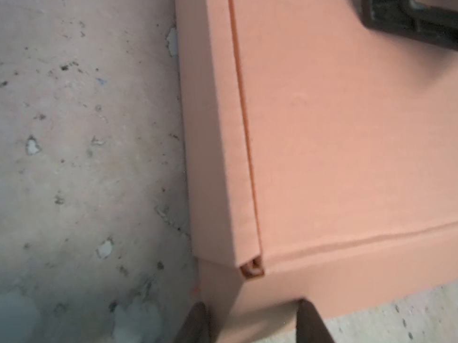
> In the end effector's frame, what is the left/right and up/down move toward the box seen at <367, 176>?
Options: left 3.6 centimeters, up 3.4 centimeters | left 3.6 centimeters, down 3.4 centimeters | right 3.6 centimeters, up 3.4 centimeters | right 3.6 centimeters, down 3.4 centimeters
right 3.6 centimeters, up 3.4 centimeters
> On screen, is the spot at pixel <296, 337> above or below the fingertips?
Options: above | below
below
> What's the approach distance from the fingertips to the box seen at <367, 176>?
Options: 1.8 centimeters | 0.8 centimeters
1.8 centimeters
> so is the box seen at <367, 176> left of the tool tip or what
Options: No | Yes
No
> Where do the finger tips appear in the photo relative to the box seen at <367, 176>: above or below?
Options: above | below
below
